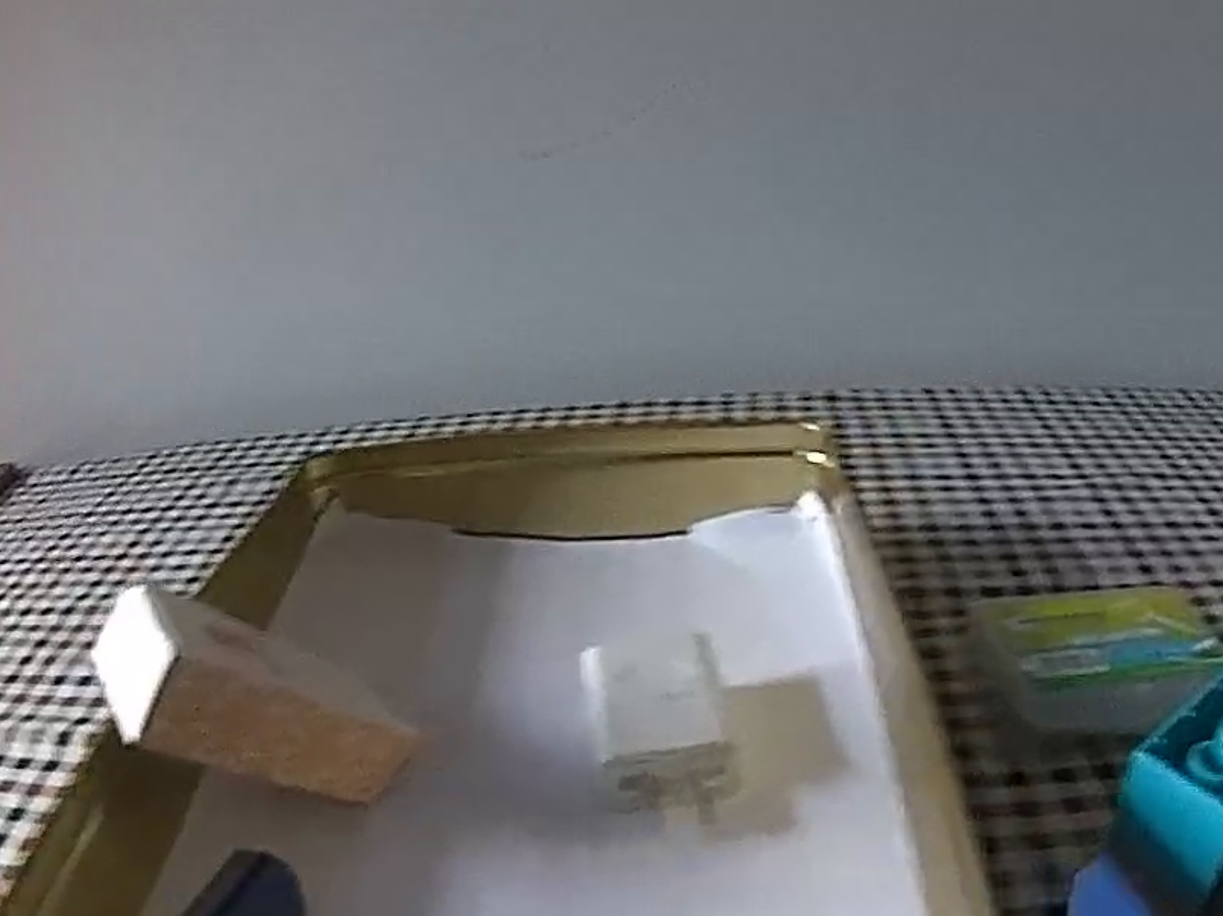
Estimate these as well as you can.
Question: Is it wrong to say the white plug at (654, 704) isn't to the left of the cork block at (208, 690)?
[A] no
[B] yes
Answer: [A]

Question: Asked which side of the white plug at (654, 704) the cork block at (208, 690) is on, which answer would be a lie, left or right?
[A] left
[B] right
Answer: [B]

